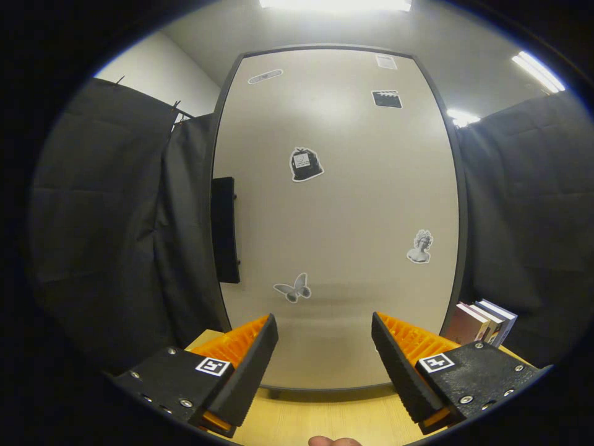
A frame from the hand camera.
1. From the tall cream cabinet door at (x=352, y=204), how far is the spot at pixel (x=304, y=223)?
6.8 cm.
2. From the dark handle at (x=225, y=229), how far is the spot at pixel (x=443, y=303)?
35.0 cm.
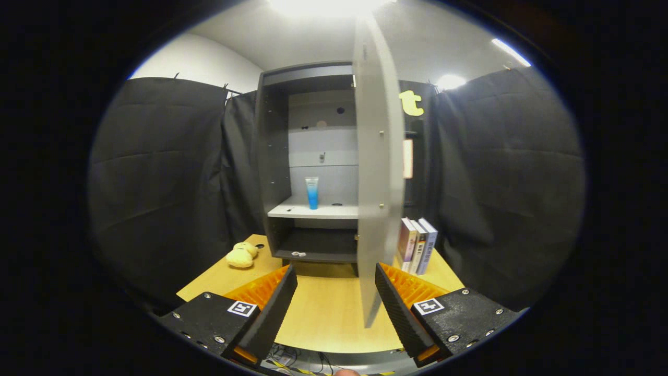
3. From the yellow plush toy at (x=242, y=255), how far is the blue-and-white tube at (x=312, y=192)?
48.7 cm.
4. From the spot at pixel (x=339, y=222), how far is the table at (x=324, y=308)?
48.8 cm.
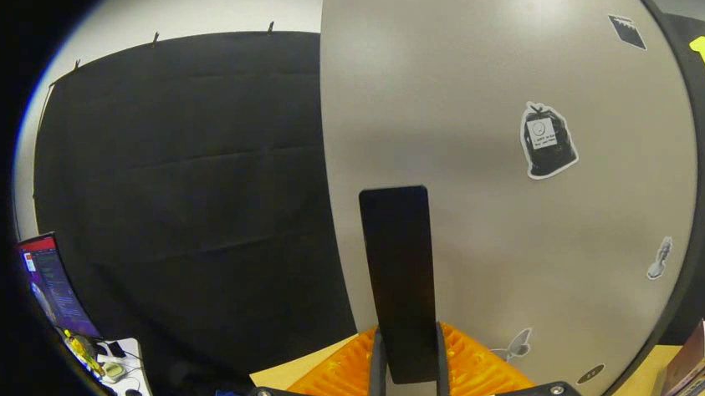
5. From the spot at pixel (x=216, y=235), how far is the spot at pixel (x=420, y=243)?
88.9 cm.
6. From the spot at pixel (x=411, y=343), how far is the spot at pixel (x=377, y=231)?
7.0 cm.
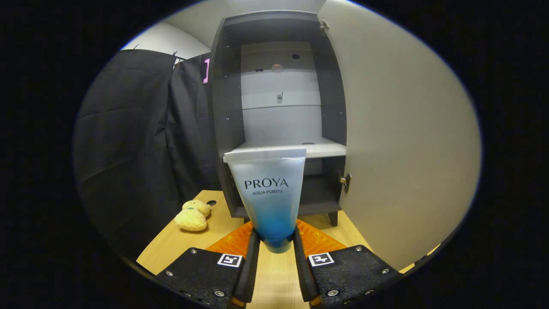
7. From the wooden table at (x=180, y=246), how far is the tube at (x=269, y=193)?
53.0 cm.
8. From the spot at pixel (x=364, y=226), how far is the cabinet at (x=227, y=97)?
55.9 cm.
